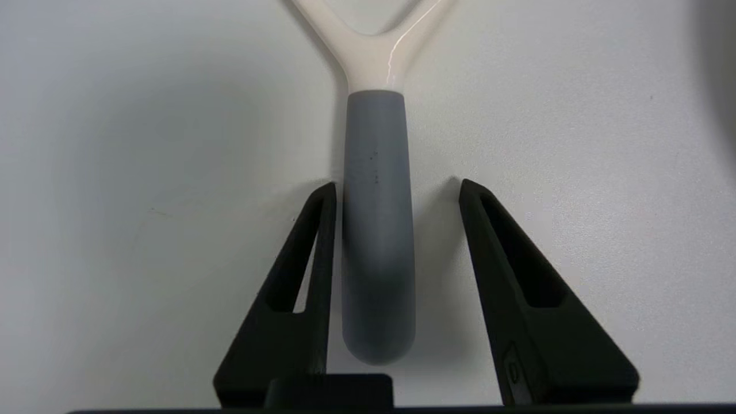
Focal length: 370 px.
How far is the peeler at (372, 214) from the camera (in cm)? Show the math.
Physical size ≈ 10.9 cm
Edge pixels: (372, 34), (372, 362)
Size in the image = 362 - 34 = 328 px
Depth = focal length · physical size / size in the image = 370 · 10.9 / 328 = 12.3 cm
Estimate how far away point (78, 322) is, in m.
0.140
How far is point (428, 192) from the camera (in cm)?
12.9
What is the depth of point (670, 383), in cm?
12.9
